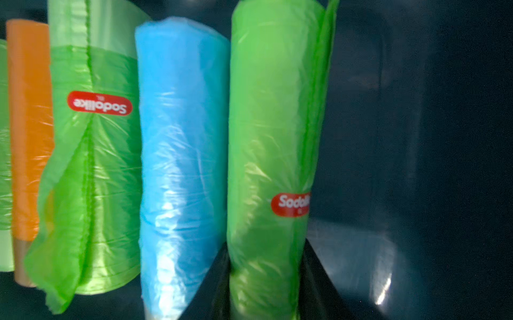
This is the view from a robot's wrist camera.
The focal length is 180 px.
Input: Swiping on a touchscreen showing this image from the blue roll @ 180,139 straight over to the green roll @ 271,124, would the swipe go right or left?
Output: Right
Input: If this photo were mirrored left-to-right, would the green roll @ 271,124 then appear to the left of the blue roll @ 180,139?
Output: Yes
